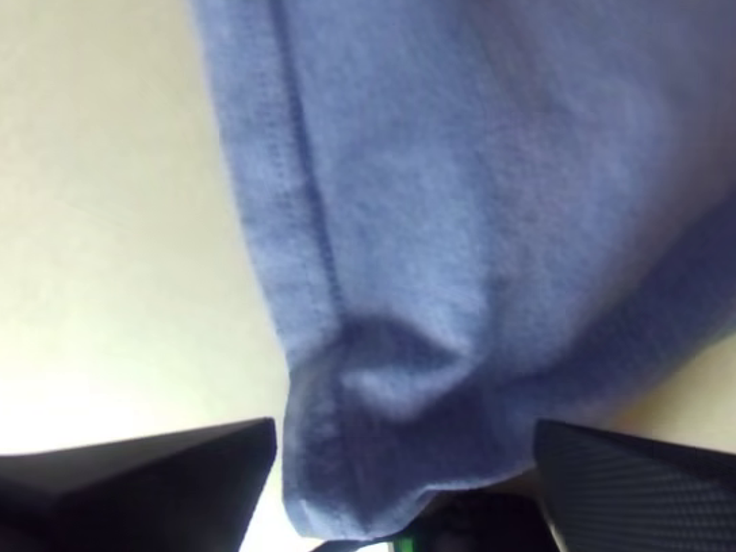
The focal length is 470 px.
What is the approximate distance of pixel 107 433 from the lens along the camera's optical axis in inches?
5.64

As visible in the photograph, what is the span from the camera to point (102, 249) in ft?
0.405

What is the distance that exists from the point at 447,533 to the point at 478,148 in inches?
4.95

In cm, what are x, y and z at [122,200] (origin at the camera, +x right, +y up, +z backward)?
(-7.0, 2.2, -11.9)

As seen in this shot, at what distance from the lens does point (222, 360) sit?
136 millimetres

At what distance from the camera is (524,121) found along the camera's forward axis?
0.351 ft

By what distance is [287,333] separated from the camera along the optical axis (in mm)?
130

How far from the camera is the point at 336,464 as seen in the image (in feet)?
0.376

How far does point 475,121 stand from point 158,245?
92 mm

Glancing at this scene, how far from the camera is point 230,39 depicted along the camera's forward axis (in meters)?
0.107

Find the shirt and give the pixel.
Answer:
[356,440]

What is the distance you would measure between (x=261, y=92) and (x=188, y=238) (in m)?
0.044

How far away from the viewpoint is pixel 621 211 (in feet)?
0.370

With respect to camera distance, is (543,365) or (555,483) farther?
(543,365)

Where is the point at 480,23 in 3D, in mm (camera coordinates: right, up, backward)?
(27, 65, -104)

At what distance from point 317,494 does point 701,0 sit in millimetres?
189
